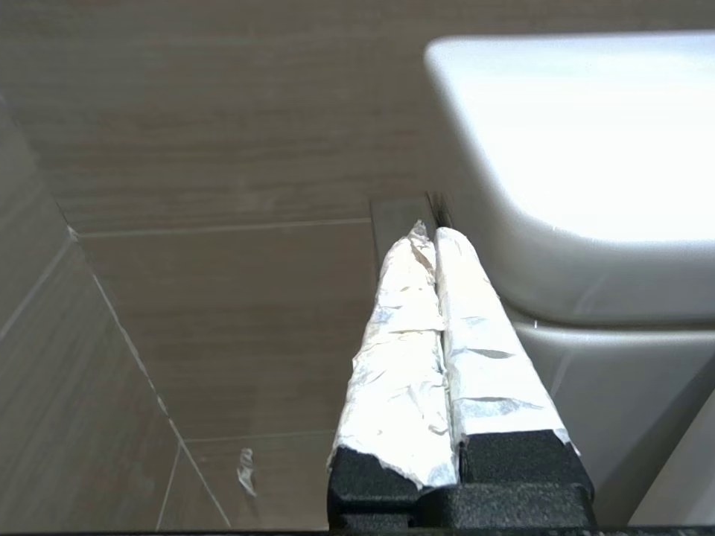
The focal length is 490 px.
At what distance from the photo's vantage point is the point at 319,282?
502mm

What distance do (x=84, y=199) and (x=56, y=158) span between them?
4.0 centimetres

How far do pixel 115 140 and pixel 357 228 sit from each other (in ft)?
0.713

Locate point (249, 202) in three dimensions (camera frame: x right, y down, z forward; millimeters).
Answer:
(-97, -58, 450)

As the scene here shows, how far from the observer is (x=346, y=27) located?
366 millimetres

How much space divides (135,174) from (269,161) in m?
0.114

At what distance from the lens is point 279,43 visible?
36.9cm

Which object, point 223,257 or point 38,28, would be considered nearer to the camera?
point 38,28

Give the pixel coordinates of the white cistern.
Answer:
[651, 149]

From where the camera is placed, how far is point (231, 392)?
58.2 cm

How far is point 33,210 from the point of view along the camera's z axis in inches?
15.38

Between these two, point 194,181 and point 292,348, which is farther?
point 292,348

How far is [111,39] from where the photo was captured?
14.14 inches

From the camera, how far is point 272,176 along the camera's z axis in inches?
17.17

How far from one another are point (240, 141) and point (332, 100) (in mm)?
84

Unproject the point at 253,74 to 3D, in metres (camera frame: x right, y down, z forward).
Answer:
(-0.080, -0.149, 0.383)

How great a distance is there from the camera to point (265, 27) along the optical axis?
1.179 ft

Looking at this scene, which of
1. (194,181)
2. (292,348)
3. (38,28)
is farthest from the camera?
(292,348)
